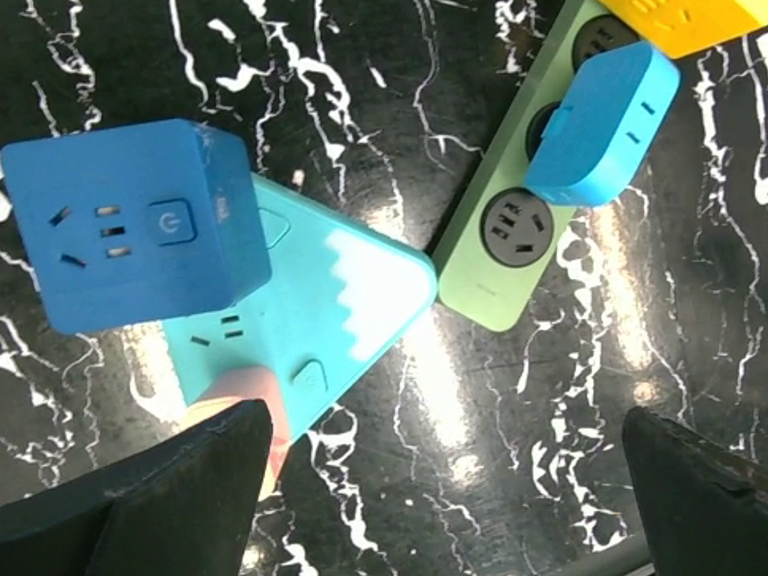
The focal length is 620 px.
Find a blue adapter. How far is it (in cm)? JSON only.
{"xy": [613, 126], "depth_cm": 23.1}
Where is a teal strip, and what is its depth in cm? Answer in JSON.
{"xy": [343, 308], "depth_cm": 26.0}
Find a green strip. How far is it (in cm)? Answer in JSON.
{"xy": [489, 265], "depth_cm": 28.9}
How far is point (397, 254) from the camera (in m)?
0.26
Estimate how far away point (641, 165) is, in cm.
33.4
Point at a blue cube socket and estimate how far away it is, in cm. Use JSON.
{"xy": [129, 221], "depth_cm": 18.7}
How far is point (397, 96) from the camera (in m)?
0.29
